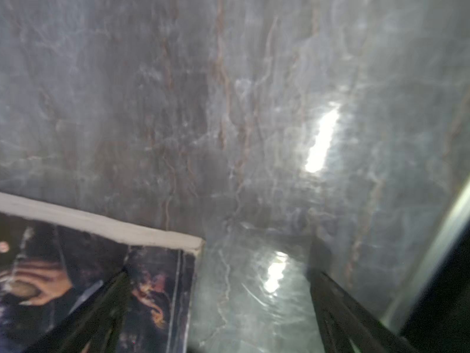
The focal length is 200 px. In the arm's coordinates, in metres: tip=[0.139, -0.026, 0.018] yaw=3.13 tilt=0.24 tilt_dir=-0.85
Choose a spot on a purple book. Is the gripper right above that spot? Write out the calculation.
Purple book: at (57, 275)
Where the gripper would land: (220, 266)
Error right in the picture: about -0.077 m
Error up in the picture: about 0.001 m
Picture right, in the arm's axes = (cos(yaw), sin(yaw)) = (cos(3.13), sin(3.13)) = (-1.000, 0.012)
Picture up, in the arm's axes = (-sin(yaw), cos(yaw)) = (-0.012, -1.000)
Move = error right * picture right + error up * picture up = -0.077 * (-1.000, 0.012) + 0.001 * (-0.012, -1.000) = (0.077, -0.002) m
Target = tip + move = (0.139, -0.026) + (0.077, -0.002) = (0.216, -0.028) m
Distance to move = sqrt(0.077^2 + (-0.002)^2) = 0.077 m
Lined up (within 0.02 m)? 0.077 >= 0.02, so no
